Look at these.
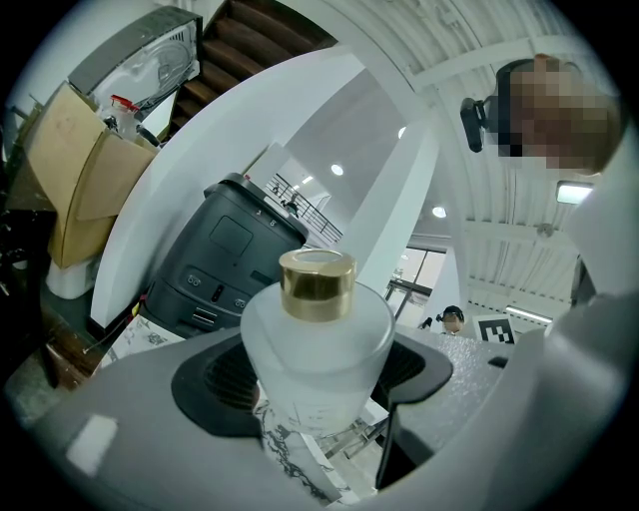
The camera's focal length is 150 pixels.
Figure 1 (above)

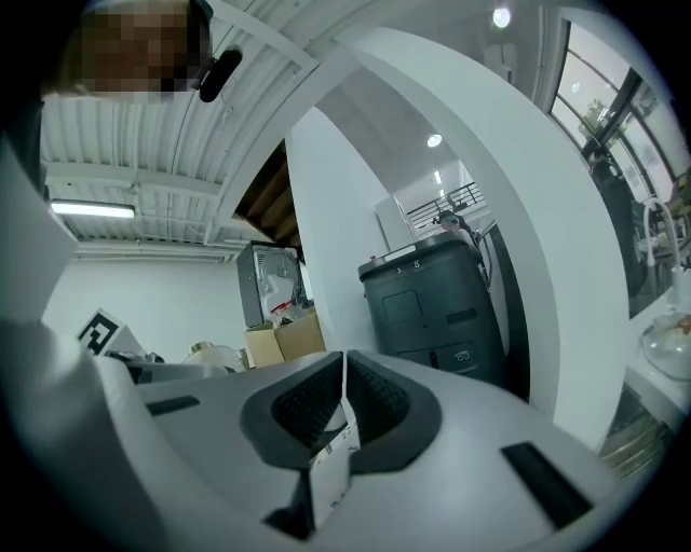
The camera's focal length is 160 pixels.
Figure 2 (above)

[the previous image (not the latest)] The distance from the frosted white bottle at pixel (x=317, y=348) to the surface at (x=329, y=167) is 616.9cm.
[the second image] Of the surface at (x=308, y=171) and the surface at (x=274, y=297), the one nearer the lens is the surface at (x=308, y=171).
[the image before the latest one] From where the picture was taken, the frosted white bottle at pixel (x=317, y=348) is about 6.4cm away.
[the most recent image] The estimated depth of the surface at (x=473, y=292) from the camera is 52.0cm.
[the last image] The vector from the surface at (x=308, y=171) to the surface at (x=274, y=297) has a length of 115.3cm.
